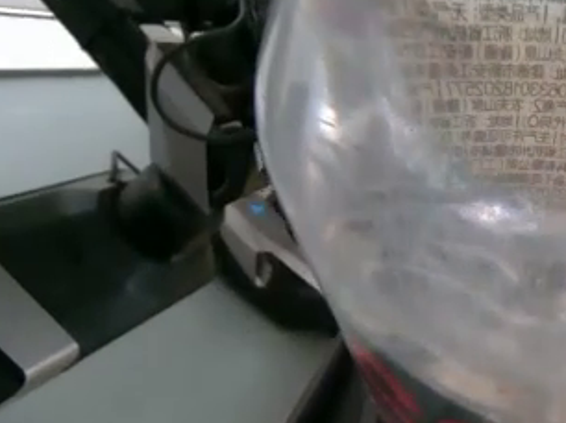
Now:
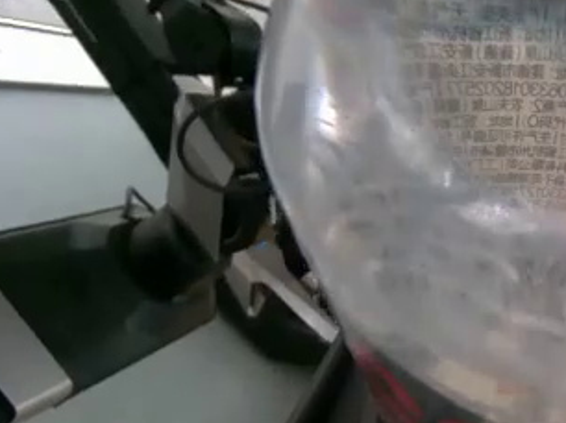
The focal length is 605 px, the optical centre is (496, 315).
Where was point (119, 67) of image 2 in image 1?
[85, 22]
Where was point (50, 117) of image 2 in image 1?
[36, 103]
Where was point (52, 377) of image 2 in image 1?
[58, 341]
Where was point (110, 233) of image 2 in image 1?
[98, 197]
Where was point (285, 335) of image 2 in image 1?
[296, 303]
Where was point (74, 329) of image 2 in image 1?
[75, 294]
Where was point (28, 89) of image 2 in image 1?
[9, 76]
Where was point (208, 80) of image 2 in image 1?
[176, 28]
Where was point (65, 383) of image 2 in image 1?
[72, 346]
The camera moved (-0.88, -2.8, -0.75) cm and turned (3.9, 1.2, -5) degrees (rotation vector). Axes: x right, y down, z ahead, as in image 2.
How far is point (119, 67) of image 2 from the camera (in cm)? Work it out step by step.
Match in image 1: (85, 22)
Lens distortion: too large to triangulate
Estimated depth ~ 52.4 cm
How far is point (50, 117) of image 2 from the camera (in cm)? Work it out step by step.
Match in image 1: (36, 103)
Lens distortion: too large to triangulate
Estimated depth ~ 157.6 cm
